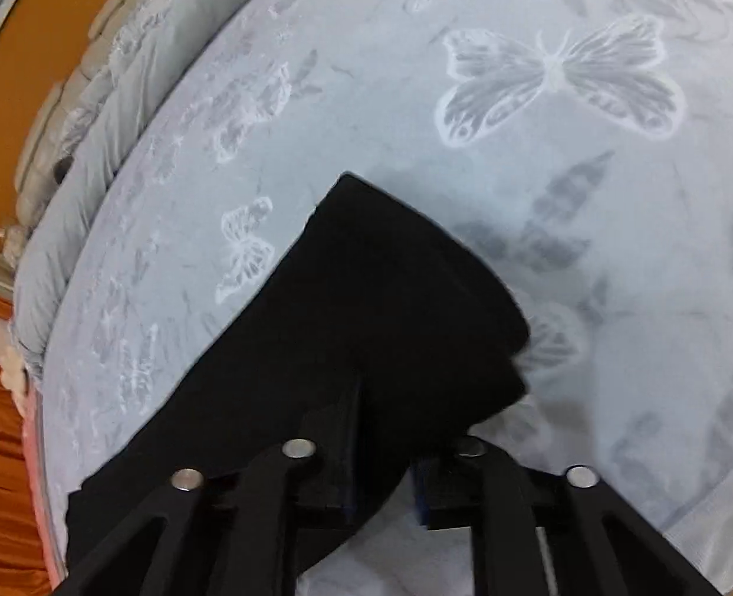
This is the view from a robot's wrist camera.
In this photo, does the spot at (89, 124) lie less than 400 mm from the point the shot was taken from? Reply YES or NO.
NO
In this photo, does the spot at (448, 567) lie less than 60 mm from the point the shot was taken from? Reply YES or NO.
NO
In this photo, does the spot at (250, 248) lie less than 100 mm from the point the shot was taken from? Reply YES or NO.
NO
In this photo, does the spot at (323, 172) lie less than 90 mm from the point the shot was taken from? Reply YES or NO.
NO
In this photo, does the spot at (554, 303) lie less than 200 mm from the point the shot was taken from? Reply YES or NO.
YES
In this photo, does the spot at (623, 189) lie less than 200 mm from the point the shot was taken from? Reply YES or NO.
YES
